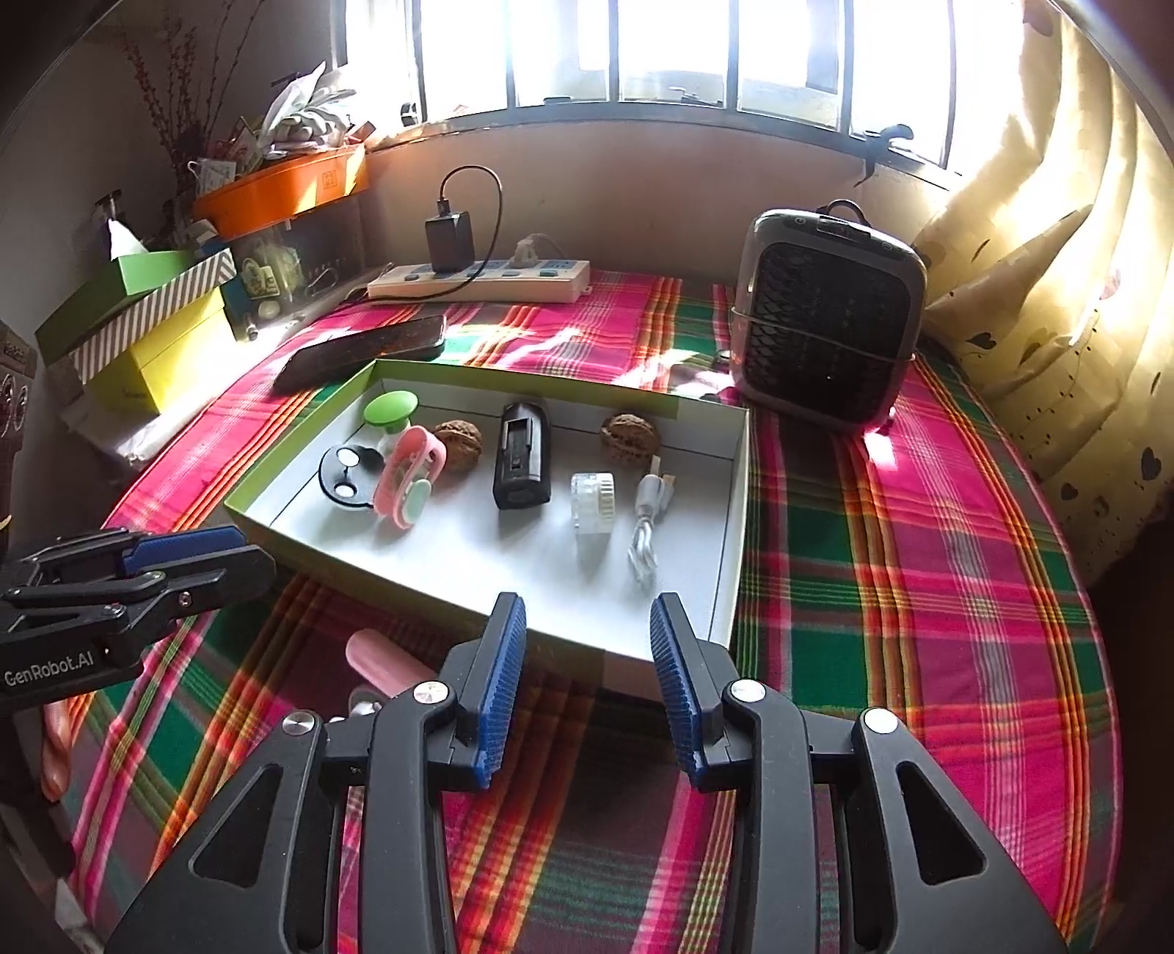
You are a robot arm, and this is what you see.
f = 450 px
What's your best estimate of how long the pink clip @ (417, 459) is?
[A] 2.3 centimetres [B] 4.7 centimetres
[B]
